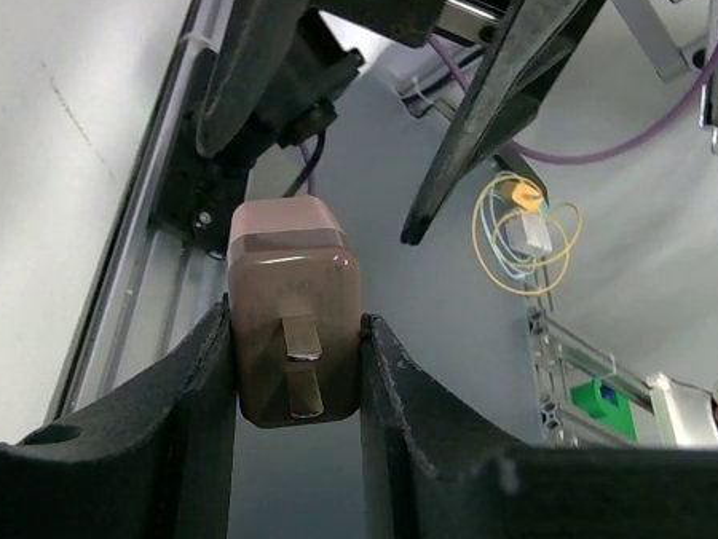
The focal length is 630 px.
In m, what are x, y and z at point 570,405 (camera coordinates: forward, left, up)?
(0.764, -0.253, -0.163)

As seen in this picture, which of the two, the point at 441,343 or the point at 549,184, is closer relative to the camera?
the point at 441,343

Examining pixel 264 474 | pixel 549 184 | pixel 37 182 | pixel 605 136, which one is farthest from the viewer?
pixel 549 184

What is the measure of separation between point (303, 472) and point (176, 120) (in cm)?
29.0

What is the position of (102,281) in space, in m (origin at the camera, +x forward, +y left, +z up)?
(0.407, 0.170, -0.008)

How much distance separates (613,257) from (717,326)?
384mm

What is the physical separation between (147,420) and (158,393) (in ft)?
0.039

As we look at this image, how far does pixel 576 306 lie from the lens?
143.8cm

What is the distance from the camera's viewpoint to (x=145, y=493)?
6.4cm

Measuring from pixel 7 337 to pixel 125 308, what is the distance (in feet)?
0.252

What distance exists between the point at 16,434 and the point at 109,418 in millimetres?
298

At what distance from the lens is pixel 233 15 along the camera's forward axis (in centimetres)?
14.0

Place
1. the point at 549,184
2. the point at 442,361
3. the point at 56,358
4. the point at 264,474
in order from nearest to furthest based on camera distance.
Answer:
the point at 56,358 < the point at 264,474 < the point at 442,361 < the point at 549,184

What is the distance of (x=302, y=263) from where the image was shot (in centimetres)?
12.2

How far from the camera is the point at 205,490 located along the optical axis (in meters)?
0.091

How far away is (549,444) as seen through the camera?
27.92 inches

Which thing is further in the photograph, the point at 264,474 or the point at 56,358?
the point at 264,474

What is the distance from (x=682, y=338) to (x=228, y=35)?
161.0 centimetres

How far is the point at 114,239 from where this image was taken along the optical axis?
1.408 feet

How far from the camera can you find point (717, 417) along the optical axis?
2.848 feet

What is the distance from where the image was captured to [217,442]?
0.096m

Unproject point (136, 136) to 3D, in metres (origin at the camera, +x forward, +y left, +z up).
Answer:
(0.467, 0.171, 0.102)

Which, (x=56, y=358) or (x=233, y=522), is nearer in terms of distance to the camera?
(x=56, y=358)
